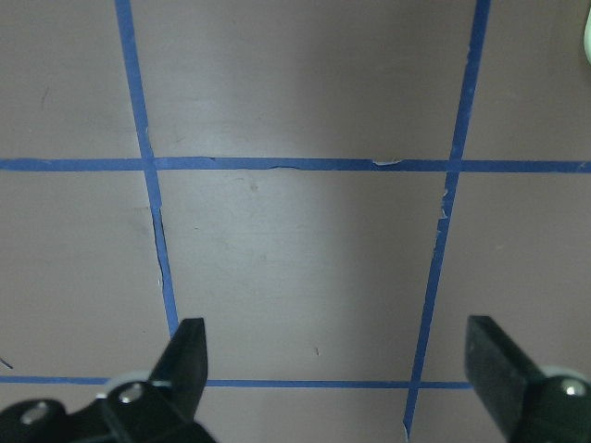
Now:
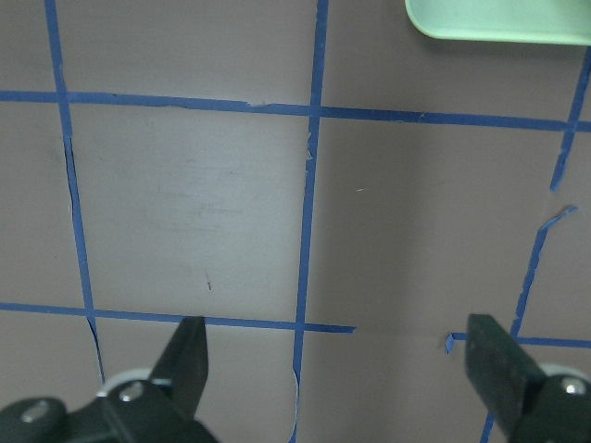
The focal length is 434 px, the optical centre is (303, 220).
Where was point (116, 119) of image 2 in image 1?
[214, 185]
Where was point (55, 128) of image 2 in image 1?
[140, 198]
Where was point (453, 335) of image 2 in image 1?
hidden
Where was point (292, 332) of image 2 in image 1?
[405, 390]
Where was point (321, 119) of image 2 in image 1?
[461, 174]
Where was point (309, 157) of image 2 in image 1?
[443, 216]
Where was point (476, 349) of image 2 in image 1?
on the gripper
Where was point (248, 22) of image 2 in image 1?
[381, 67]
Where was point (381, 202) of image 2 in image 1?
[520, 259]
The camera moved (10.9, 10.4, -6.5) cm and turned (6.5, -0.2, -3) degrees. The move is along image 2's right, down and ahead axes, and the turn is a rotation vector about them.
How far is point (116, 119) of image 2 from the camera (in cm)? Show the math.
In image 1: (214, 185)
Lens distortion: small
Corrected for the turn = (214, 185) rotated by (-6.5, 0.2, 3) degrees = (217, 230)
Parallax in y = 230 - 119 = 111 px
Pixels from centre = 230 - 220 = 10 px
Depth = (focal length * move down - pixels from centre * move ahead) / parallax = (434 * 10.4 - 10 * (-6.5)) / 111 = (4513.6 - (-65)) / 111 = 4578.6 / 111 = 41.2 cm
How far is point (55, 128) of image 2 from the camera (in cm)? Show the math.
In image 1: (140, 198)
Lens distortion: small
Corrected for the turn = (140, 198) rotated by (-6.5, 0.2, 3) degrees = (142, 239)
Parallax in y = 239 - 128 = 111 px
Pixels from centre = 239 - 220 = 19 px
Depth = (focal length * move down - pixels from centre * move ahead) / parallax = (434 * 10.4 - 19 * (-6.5)) / 111 = (4513.6 - (-123.5)) / 111 = 4637.1 / 111 = 41.8 cm
